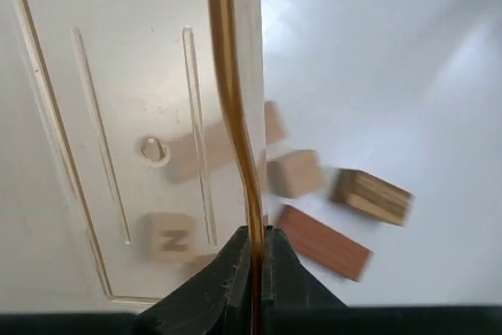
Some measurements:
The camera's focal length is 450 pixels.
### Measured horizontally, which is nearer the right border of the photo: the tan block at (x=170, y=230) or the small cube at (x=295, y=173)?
The small cube

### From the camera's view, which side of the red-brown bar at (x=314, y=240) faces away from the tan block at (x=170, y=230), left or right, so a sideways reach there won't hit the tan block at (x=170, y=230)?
Right

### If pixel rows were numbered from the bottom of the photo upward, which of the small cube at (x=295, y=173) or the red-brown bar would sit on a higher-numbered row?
The small cube

